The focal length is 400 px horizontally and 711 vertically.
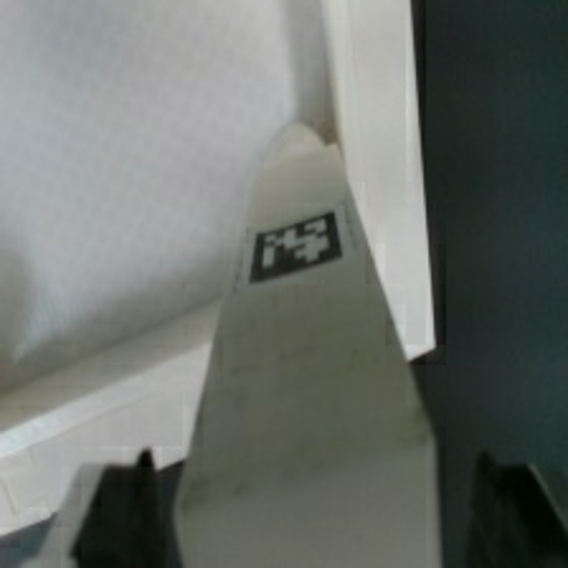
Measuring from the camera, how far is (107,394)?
16.9 centimetres

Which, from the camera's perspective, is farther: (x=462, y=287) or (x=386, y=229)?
(x=462, y=287)

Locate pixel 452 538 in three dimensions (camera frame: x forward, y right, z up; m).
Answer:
(0.225, 0.092, -0.082)

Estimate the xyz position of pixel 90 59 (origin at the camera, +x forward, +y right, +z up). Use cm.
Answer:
(16.5, -8.1, 5.1)

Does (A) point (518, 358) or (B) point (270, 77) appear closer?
(B) point (270, 77)

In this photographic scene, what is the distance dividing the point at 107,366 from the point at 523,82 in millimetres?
196

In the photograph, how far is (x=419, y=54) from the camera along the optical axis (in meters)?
0.17

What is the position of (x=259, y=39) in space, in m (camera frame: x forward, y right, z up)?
(0.165, -0.012, 0.056)

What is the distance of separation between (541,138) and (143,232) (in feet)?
0.59

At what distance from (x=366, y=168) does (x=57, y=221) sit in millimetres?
135

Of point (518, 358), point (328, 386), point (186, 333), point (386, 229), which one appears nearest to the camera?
point (328, 386)

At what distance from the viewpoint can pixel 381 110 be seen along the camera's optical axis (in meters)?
0.15

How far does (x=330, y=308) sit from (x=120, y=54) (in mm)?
131

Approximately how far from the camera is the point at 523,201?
0.18 meters

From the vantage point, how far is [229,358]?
2.83 inches

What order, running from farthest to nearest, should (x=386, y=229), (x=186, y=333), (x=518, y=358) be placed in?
(x=518, y=358) > (x=186, y=333) > (x=386, y=229)

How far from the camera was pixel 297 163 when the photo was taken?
12.5 cm

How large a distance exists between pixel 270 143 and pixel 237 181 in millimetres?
17

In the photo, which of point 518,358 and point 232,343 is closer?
point 232,343

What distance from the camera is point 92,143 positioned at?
6.76 inches

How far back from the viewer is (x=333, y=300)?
74 mm

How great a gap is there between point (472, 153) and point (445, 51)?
0.03m

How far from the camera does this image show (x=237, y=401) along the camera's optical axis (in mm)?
63
